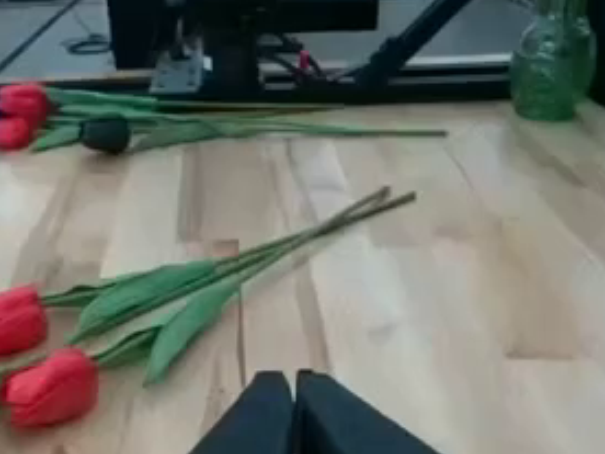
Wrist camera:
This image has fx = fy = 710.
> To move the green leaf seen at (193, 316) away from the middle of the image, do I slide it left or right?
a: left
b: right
a: left
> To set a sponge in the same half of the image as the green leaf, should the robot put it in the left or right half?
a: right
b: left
b: left
